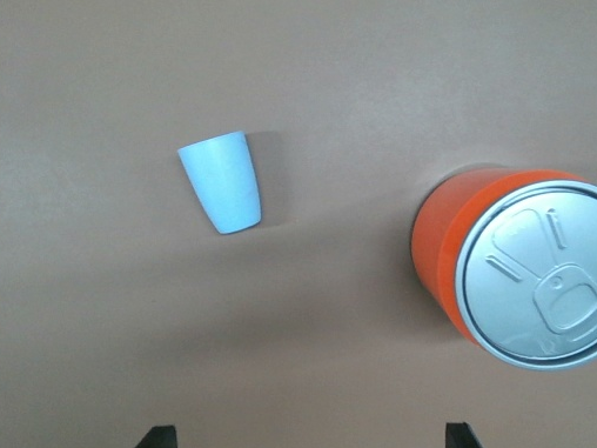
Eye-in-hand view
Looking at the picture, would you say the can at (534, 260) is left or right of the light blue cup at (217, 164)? Right
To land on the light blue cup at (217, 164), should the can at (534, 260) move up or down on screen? Up
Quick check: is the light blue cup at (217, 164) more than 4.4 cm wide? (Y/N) Y
